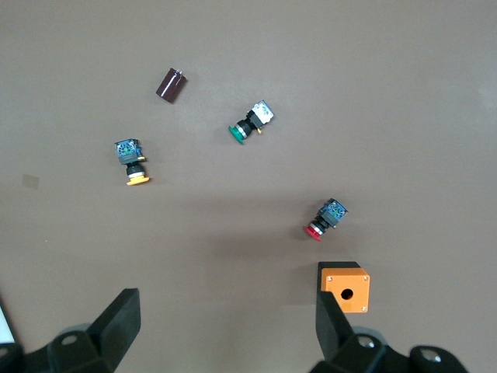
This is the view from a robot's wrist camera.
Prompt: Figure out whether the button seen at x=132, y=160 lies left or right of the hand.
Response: Left.

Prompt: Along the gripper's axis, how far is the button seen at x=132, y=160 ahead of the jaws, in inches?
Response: 14.6 inches.

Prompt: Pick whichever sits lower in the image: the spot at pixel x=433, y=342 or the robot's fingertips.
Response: The spot at pixel x=433, y=342.

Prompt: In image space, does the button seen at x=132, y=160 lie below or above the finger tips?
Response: Above.

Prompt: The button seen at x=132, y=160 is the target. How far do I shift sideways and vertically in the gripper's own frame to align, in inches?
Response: 7.5 inches to the left, 2.6 inches up.

